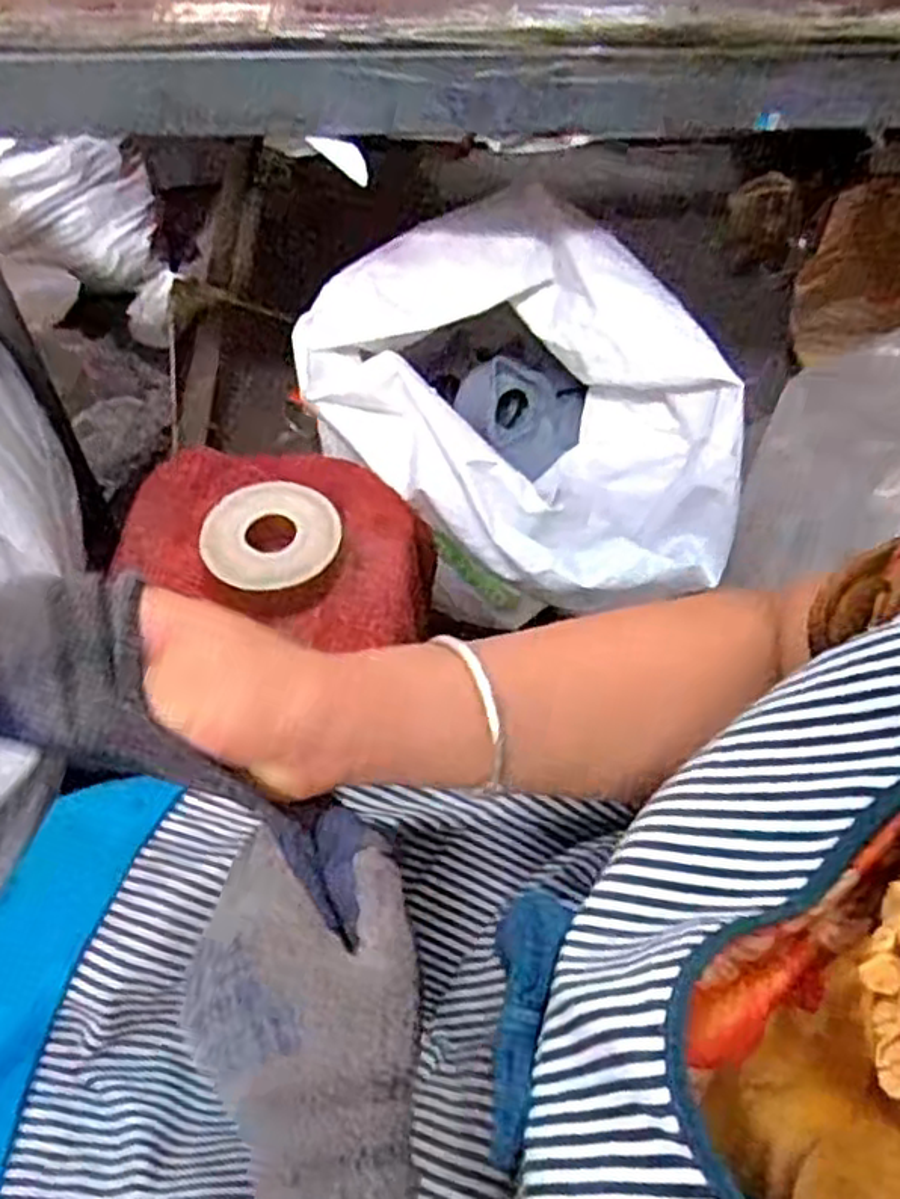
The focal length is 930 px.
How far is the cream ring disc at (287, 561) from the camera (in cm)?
67.3
